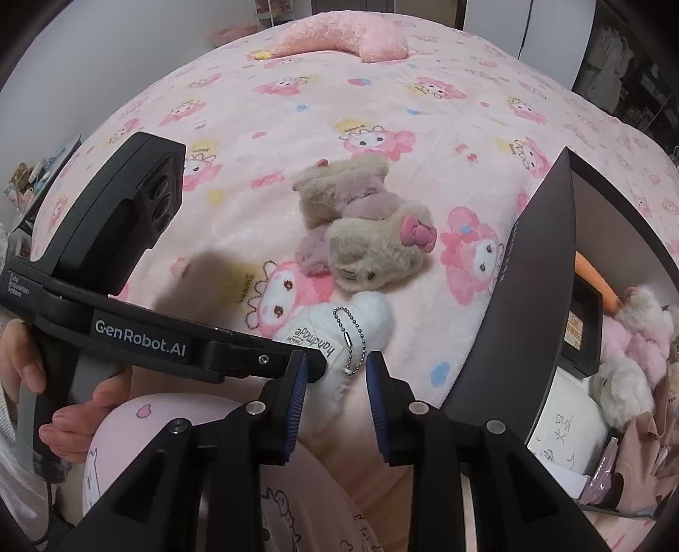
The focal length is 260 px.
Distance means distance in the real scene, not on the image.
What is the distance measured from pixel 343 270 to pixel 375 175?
0.254 feet

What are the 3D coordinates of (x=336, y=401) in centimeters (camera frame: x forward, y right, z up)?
(15.1, 0.0, -6.8)

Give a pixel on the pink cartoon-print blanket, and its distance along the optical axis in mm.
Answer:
(296, 106), 285 mm

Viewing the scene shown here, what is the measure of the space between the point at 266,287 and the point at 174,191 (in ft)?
0.328

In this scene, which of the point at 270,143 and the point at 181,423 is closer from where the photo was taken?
the point at 181,423

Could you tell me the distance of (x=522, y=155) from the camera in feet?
0.776

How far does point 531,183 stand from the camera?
22.6 cm

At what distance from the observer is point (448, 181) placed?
222mm

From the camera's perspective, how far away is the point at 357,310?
6.22 inches

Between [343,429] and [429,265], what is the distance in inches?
5.31

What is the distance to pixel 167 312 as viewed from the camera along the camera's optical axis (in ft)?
0.619

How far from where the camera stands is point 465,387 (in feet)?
0.482

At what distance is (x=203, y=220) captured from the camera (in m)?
0.217

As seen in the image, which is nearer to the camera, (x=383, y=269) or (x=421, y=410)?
(x=421, y=410)

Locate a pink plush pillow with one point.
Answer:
(339,38)

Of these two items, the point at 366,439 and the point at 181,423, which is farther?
the point at 366,439

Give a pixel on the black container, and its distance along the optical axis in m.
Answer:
[534, 271], 0.127 m

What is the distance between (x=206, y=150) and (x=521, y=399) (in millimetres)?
361

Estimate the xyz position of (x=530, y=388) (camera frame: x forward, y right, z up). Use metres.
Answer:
(0.078, 0.078, -0.039)

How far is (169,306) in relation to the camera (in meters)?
0.191
